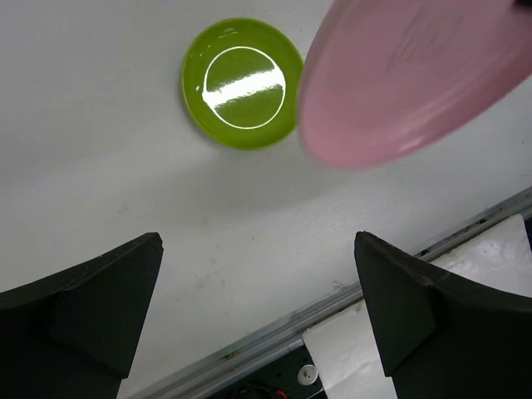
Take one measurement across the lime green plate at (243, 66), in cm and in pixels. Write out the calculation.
Physical size ≈ 14.8 cm
Edge pixels: (232, 146), (248, 19)
Size in pixels = sqrt((248 - 232)^2 + (146 - 19)^2) = 128 px
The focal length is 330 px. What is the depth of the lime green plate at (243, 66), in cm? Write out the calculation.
Depth = focal length * physical size / size in pixels = 330 * 14.8 / 128 = 38.2 cm
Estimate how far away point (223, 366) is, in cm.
41.9
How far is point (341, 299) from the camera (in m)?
0.454
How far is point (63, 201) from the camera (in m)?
0.355
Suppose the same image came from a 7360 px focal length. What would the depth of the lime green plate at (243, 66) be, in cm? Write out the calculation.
Depth = focal length * physical size / size in pixels = 7360 * 14.8 / 128 = 851.0 cm
